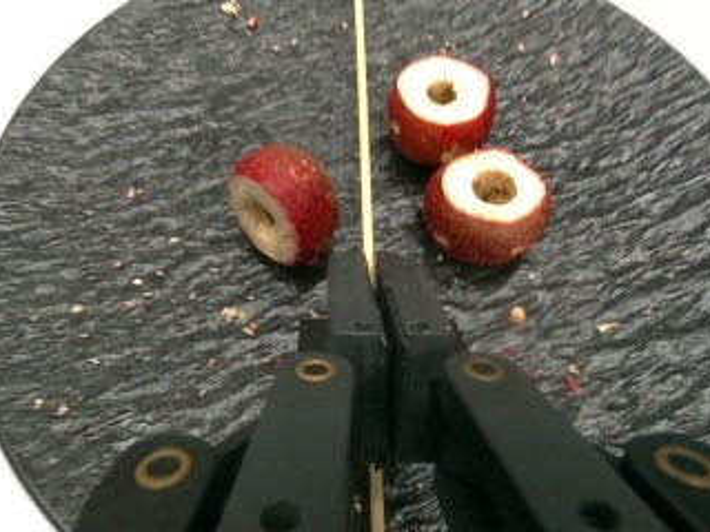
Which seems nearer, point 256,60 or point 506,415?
point 506,415

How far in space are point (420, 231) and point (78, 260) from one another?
91 mm

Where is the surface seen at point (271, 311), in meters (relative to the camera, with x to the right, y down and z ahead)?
(-0.022, 0.012, 0.124)

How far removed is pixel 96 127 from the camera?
0.442 ft

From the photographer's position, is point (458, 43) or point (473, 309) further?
point (458, 43)

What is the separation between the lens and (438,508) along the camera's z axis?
90mm

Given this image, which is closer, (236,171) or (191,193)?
(236,171)

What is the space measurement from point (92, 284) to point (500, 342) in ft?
0.341

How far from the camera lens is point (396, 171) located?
14.5 centimetres

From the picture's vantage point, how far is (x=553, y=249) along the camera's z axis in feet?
0.446

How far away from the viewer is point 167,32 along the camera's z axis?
5.97 inches

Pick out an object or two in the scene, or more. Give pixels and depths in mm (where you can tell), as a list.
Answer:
- black slate plate (72, 287): 115 mm
- thin wooden skewer (362, 123)

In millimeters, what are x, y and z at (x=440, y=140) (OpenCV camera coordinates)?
(23, -34, 133)

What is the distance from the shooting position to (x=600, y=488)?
0.051 metres

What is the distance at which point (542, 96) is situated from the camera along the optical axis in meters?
0.156

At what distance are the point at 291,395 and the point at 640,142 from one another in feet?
0.434

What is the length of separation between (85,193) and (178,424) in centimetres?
6.8

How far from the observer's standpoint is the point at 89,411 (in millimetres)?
102
